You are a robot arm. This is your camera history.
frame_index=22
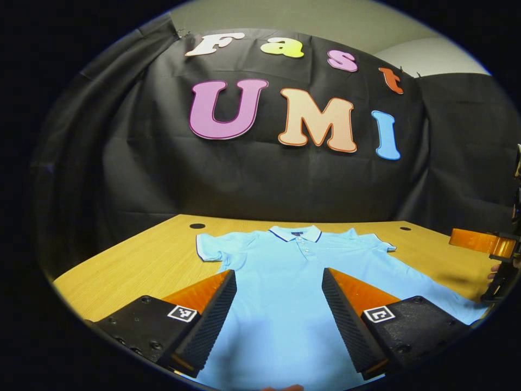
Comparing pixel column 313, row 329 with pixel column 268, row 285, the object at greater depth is pixel column 268, row 285.
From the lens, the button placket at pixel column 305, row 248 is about 15.4 in away.
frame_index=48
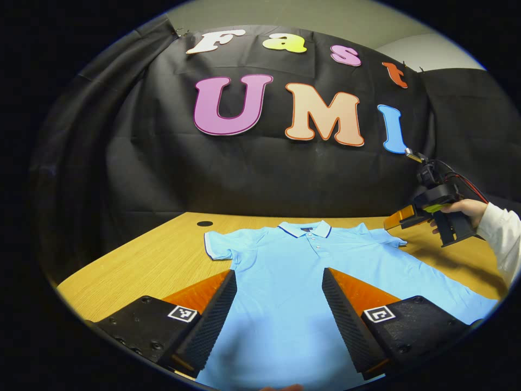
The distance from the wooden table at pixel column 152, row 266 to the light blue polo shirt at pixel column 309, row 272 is 11.7 in.
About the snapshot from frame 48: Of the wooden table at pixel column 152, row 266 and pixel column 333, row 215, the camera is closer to the wooden table at pixel column 152, row 266.
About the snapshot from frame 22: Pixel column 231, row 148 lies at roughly 25.1 in from the camera.
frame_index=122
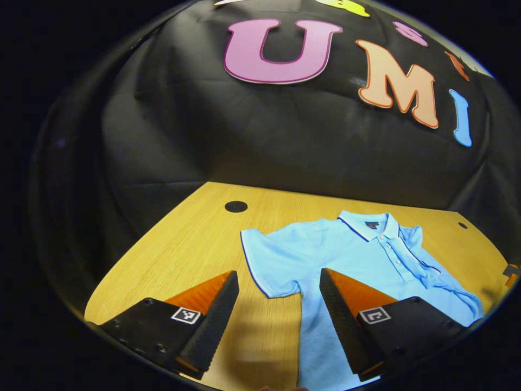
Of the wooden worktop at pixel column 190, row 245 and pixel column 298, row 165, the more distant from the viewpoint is pixel column 298, row 165.
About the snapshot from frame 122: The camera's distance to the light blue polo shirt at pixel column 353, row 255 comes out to 9.9 in.
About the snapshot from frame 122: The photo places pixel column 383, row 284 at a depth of 7.0 in.
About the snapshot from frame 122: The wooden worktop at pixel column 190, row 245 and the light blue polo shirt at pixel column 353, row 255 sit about 10.8 in from each other.
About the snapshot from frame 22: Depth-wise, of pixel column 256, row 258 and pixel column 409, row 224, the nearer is pixel column 256, row 258.
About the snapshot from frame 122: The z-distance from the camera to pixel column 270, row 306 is 6.4 in.
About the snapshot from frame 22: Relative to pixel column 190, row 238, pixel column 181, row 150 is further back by 7.4 in.
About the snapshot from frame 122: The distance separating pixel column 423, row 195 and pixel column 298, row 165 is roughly 19.1 in.
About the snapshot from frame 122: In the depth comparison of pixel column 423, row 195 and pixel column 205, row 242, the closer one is pixel column 205, row 242.
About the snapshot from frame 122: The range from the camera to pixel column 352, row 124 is 14.8 in.
